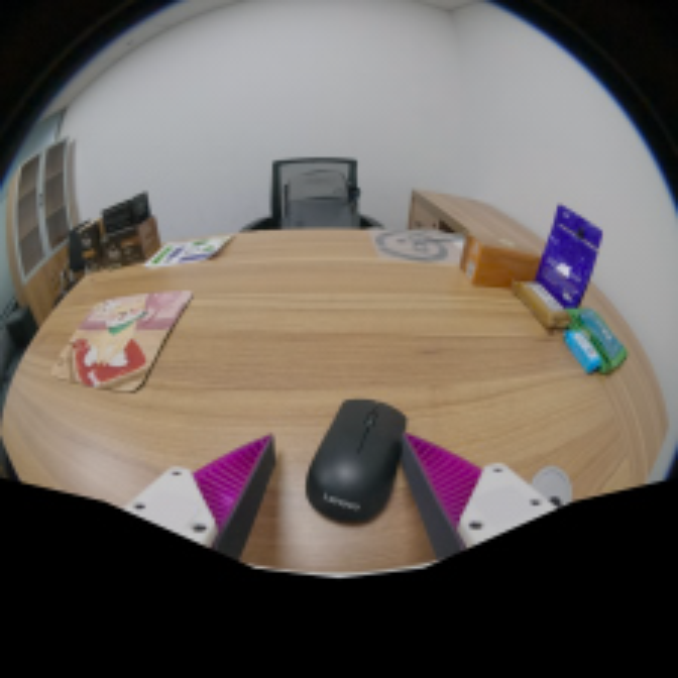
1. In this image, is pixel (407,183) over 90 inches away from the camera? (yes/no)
No.
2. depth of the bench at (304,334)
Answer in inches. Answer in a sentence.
The distance from the camera to the bench at (304,334) comes out to 12.1 inches.
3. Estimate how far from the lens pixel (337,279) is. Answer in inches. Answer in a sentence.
The distance from the camera to pixel (337,279) is 15.9 inches.
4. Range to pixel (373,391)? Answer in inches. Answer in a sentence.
The camera is separated from pixel (373,391) by 9.8 inches.
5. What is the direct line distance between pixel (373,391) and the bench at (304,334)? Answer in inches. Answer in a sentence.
From pixel (373,391) to the bench at (304,334) it is 4.3 inches.
